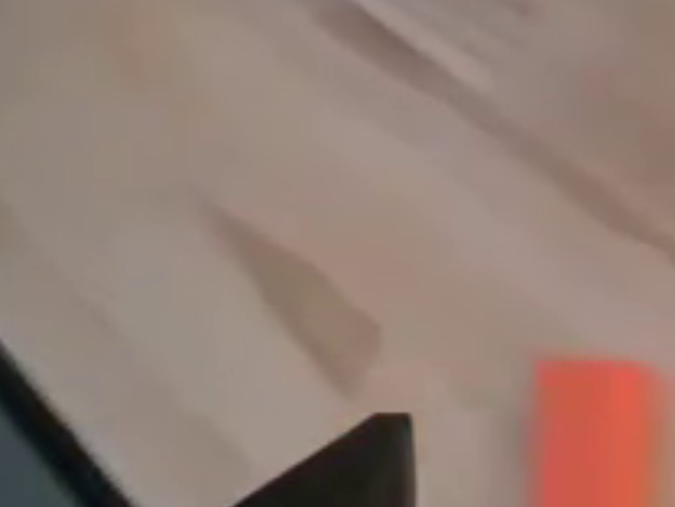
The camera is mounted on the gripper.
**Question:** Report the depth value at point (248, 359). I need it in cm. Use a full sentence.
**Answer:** The distance between the lens and point (248, 359) is 44.5 centimeters.

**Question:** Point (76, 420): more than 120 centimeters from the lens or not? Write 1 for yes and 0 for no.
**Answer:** 0

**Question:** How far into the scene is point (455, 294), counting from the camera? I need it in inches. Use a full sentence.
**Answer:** Point (455, 294) appears at a camera distance of 15.3 inches.

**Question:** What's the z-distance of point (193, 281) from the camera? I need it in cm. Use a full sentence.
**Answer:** The estimated depth of point (193, 281) from the camera is 46.8 centimeters.

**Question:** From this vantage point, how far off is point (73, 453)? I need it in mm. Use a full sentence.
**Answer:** Point (73, 453) appears at a camera distance of 498 millimeters.

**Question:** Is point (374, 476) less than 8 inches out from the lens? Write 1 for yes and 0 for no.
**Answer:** 1

